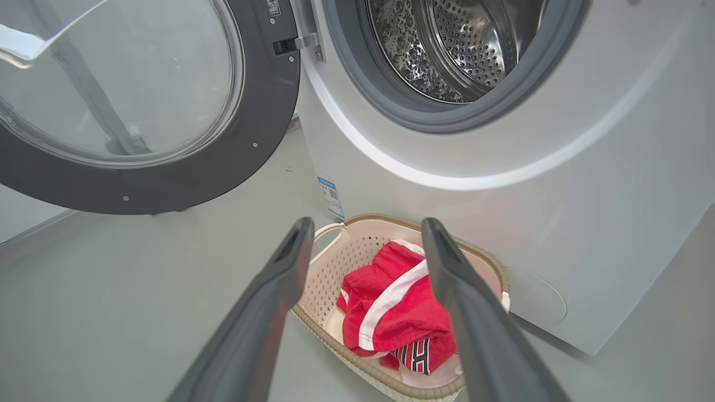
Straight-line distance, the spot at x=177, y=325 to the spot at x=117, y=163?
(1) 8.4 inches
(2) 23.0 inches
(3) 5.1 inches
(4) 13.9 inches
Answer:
4
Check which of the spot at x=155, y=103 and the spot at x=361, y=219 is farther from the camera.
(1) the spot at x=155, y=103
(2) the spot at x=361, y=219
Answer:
2
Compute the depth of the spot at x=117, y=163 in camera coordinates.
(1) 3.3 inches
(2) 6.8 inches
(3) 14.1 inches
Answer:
3
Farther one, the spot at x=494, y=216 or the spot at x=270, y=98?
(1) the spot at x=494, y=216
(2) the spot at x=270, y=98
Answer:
2
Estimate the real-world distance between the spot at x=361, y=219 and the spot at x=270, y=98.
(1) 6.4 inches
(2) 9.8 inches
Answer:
2
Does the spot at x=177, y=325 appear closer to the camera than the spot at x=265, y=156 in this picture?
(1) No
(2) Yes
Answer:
1
